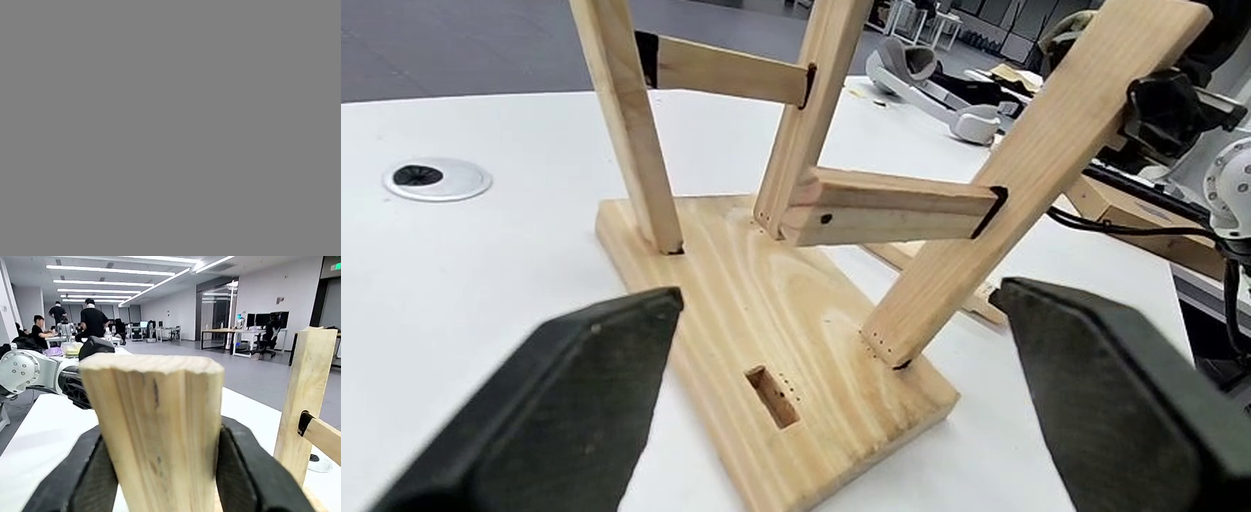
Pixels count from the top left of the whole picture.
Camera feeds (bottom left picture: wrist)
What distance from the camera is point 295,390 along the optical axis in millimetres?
209

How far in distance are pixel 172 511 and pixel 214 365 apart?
0.062 m

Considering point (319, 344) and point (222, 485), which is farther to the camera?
point (319, 344)

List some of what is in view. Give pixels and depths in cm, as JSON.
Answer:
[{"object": "held leg", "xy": [155, 417], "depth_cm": 6.5}]

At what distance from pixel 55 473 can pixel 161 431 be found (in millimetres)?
35

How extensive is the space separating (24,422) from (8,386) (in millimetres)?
274

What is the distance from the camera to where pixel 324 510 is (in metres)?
0.226

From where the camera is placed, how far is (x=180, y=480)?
0.074 metres

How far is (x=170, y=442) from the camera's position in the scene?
0.069m

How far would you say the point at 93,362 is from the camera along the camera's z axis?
0.064 metres

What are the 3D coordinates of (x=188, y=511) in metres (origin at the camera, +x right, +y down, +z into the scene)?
(0.008, 0.054, 0.078)

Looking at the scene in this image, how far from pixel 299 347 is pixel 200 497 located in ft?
0.647

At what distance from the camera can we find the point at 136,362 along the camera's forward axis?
0.213 ft

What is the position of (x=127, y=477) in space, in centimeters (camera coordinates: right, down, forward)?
(-1.7, 3.7, 7.4)

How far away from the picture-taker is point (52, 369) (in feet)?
1.030

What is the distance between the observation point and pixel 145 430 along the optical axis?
6.7 cm

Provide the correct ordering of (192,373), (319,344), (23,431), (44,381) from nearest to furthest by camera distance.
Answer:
(192,373), (319,344), (44,381), (23,431)

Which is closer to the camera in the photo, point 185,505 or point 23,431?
point 185,505
